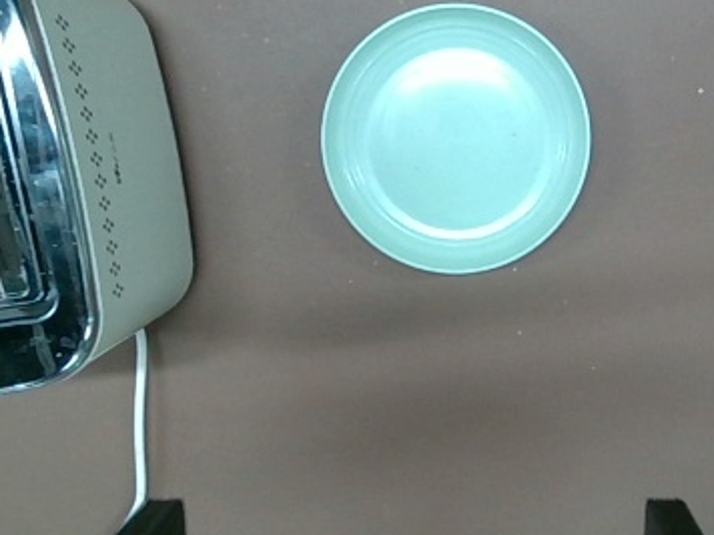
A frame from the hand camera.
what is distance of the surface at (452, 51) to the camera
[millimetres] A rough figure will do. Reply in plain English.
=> Seen from the camera, the surface at (452, 51) lies at a depth of 563 mm.
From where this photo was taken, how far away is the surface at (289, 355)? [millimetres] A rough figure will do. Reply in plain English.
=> The distance from the camera to the surface at (289, 355) comes out to 641 mm.
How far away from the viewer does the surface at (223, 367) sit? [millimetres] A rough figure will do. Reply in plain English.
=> The camera sees the surface at (223, 367) at a depth of 651 mm.
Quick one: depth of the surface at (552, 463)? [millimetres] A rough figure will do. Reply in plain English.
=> From where the picture was taken, the surface at (552, 463) is about 631 mm away.
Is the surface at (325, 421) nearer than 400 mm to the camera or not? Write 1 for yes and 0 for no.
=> 0
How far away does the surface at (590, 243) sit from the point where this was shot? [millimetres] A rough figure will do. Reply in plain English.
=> Along the camera's viewing axis, the surface at (590, 243) is 589 mm out.
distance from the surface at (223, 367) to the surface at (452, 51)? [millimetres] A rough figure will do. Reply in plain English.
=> The 3D distance between the surface at (223, 367) and the surface at (452, 51) comes to 310 mm.
